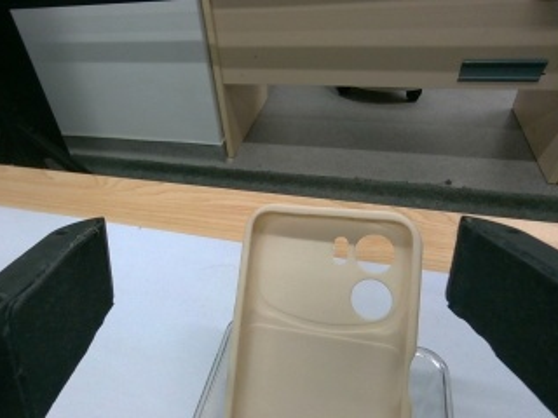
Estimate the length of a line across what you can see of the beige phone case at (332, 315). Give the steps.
Real size ≈ 8.1 cm
Edge pixels: (235, 309), (418, 321)
Size in pixels = sqrt((418 - 235)^2 + (321 - 309)^2) = 183 px
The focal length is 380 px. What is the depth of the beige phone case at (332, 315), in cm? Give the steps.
Depth = focal length * real size / size in pixels = 380 * 8.1 / 183 = 16.8 cm
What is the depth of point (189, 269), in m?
0.316
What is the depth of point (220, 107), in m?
1.436
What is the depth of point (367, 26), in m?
1.122
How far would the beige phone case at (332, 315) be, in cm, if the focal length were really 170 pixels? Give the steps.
Depth = focal length * real size / size in pixels = 170 * 8.1 / 183 = 7.5 cm
